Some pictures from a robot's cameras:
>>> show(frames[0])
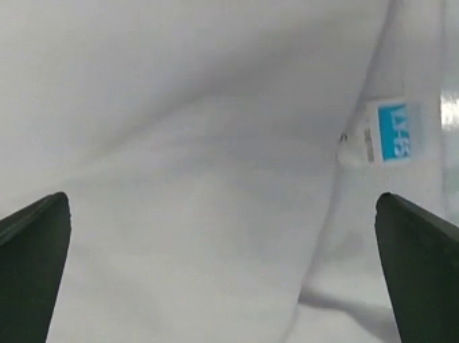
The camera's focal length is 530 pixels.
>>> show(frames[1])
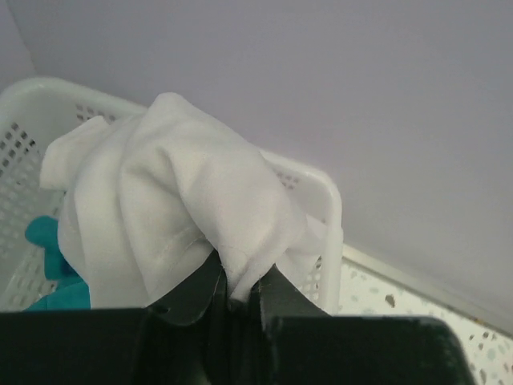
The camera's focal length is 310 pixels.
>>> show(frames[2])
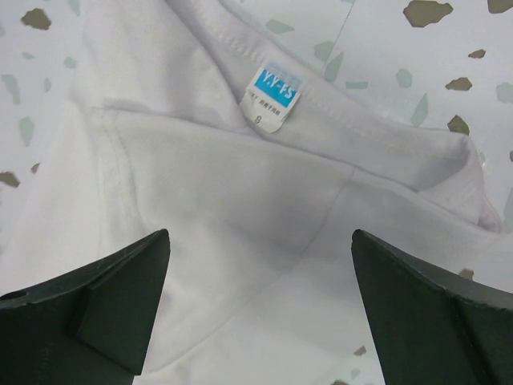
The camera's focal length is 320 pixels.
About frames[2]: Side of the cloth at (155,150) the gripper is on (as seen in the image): right
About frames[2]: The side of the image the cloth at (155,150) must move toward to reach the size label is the right.
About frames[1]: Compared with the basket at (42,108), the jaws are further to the right in the image.
